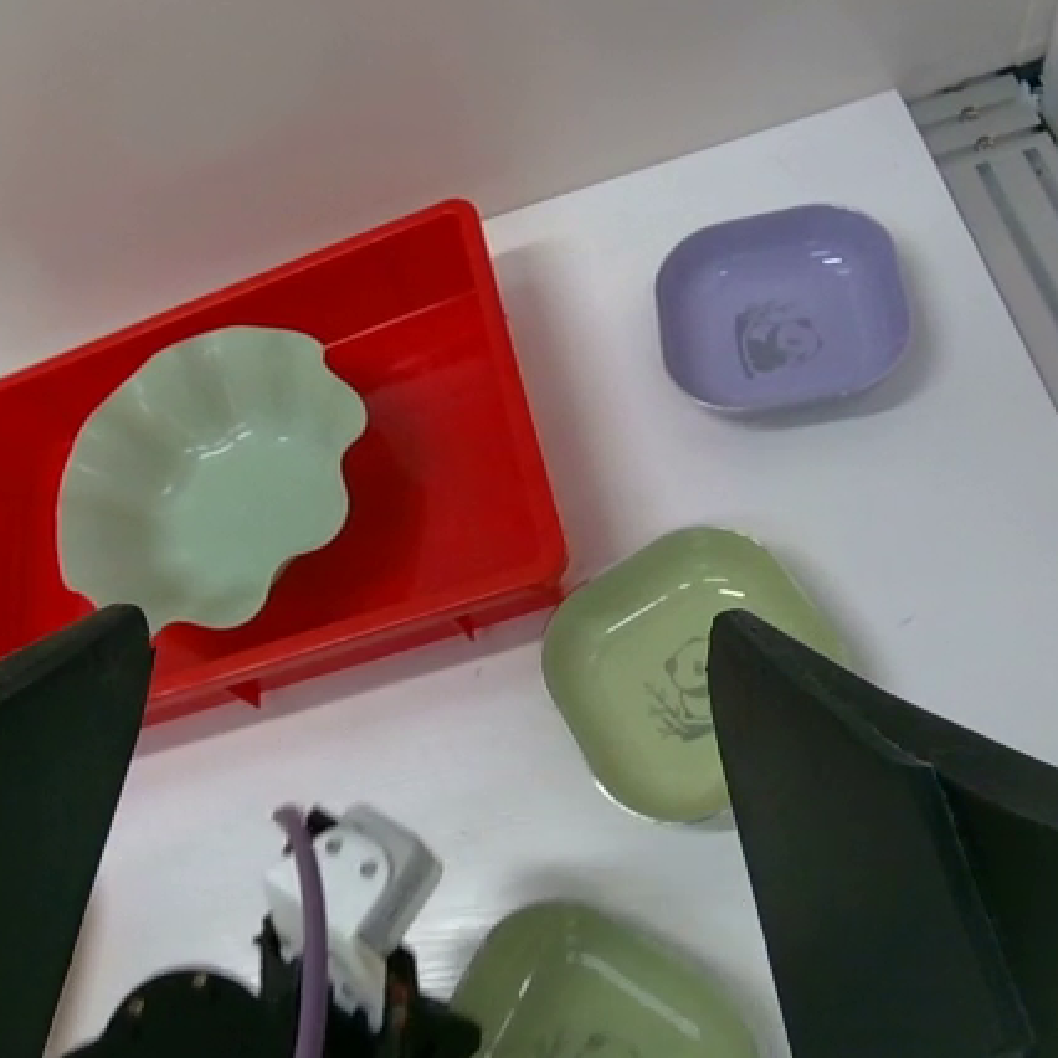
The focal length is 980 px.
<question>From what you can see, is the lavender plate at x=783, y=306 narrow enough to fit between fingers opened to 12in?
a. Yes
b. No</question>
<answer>a</answer>
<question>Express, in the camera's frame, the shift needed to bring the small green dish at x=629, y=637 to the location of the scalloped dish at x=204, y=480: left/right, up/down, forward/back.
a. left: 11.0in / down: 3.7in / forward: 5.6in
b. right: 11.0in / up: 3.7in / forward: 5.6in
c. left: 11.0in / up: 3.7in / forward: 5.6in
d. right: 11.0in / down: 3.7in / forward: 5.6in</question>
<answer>c</answer>
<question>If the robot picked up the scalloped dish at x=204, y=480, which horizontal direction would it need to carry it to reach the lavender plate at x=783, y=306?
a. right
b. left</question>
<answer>a</answer>
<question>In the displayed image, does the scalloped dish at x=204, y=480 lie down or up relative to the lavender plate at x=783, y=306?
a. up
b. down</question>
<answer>b</answer>
